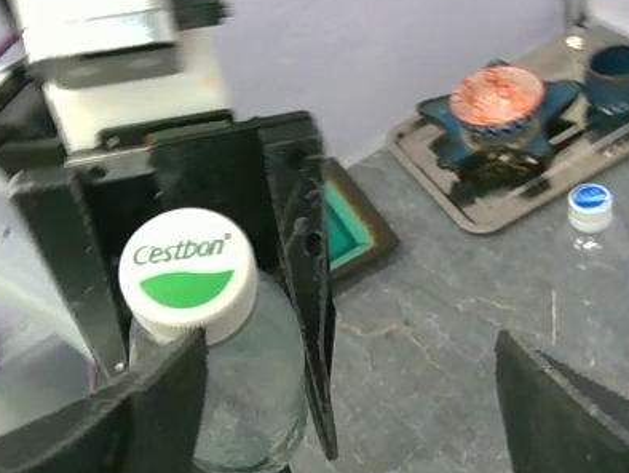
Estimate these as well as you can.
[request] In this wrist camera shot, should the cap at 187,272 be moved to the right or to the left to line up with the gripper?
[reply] right
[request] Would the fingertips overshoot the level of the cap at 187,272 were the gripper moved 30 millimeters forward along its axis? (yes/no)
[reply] yes
